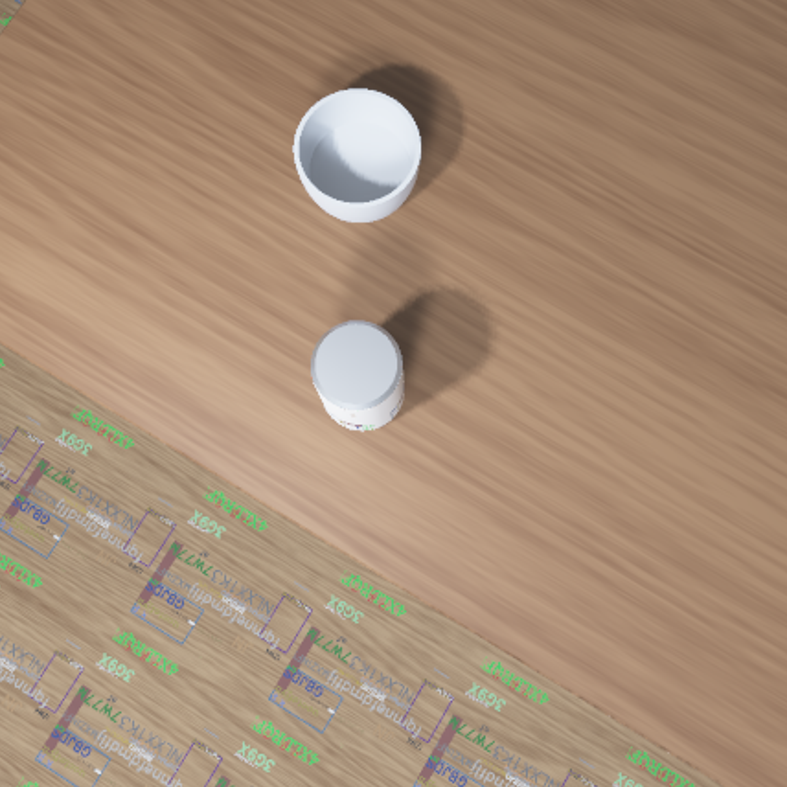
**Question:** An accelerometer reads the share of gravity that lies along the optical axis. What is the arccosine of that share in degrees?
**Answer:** 11

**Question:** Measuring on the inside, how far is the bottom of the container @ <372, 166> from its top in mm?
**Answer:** 51

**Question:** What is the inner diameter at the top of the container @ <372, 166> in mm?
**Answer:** 104

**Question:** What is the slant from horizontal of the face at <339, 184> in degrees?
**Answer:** 0

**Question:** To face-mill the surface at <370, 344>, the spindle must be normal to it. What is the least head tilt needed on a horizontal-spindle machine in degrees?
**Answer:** 90

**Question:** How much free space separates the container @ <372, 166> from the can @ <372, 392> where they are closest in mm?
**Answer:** 115

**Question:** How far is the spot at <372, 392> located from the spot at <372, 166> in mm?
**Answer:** 256

